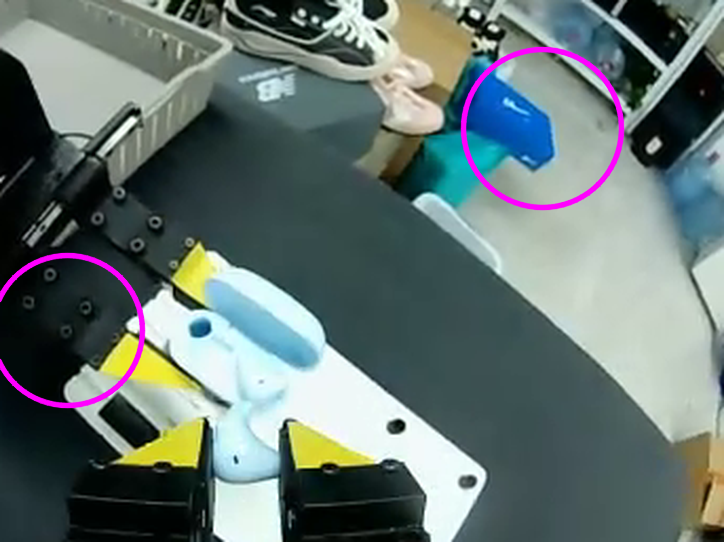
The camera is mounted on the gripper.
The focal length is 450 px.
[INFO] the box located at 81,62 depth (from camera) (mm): 385
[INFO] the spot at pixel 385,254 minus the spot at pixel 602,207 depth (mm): -1623
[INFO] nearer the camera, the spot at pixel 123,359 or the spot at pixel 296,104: spot at pixel 123,359
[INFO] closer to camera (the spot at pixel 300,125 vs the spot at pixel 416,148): spot at pixel 300,125
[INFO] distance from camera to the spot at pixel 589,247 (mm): 1837
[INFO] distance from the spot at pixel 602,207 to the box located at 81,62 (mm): 2262
